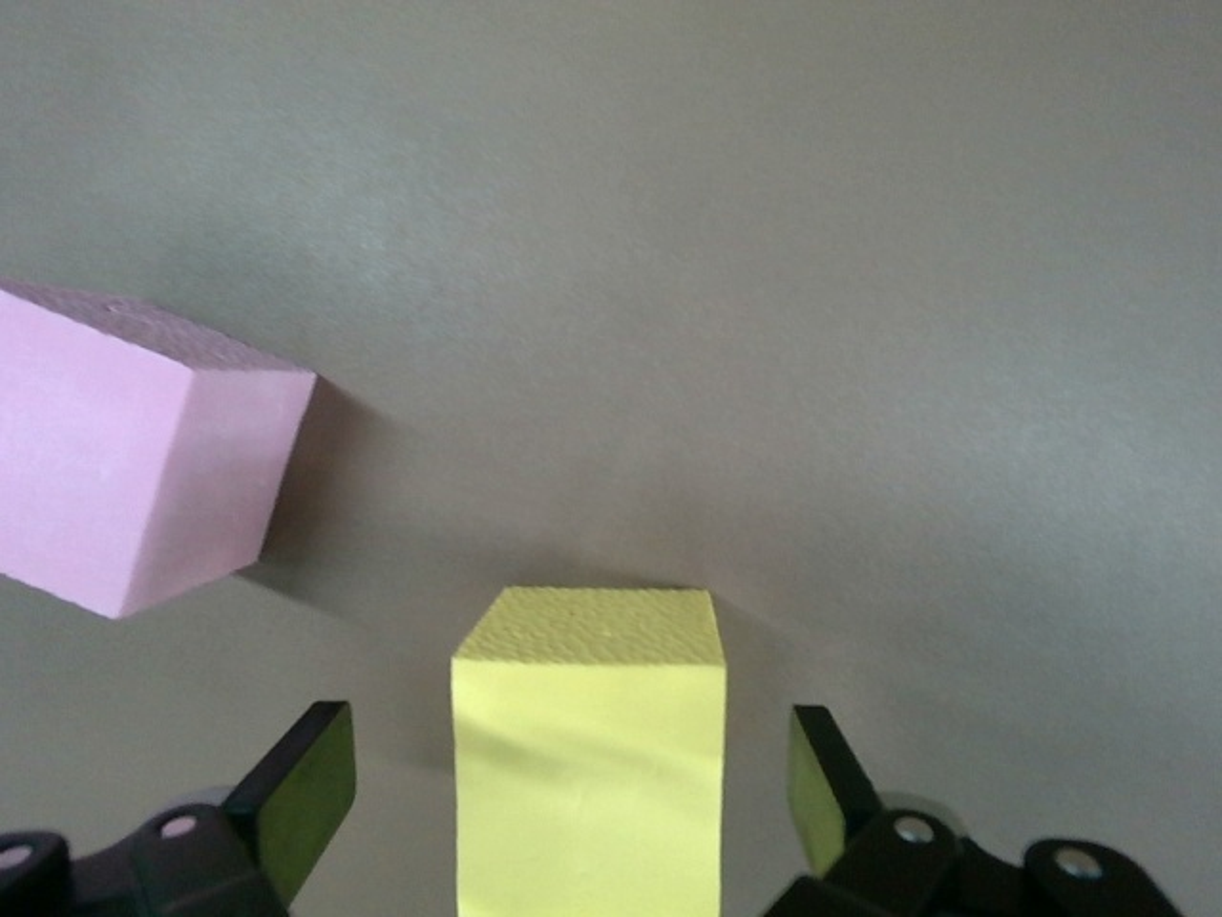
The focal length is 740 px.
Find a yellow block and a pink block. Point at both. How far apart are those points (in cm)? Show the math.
Yellow block: at (587, 688), depth ~ 16.0 cm
Pink block: at (149, 428), depth ~ 16.2 cm
Difference across the image ~ 11.2 cm
Depth difference = 16.2 - 16.0 = 0.2 cm
Total distance = sqrt(difference across the image**2 + depth difference**2) = sqrt(11.2**2 + 0.2**2) = 11.2 cm
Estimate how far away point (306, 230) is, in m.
0.214
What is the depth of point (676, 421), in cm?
21.3
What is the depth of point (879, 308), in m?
0.205
